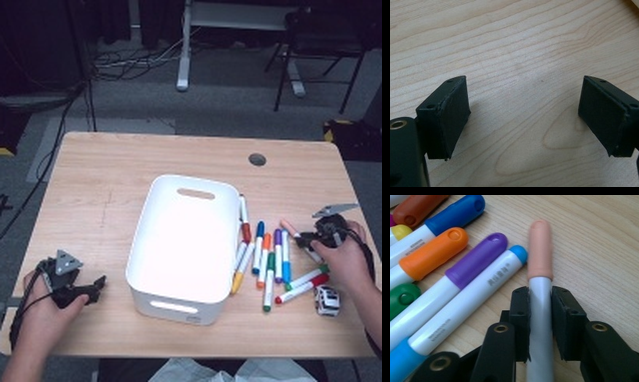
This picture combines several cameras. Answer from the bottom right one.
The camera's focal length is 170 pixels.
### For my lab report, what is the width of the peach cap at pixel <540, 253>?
It's about 1.5 cm across.

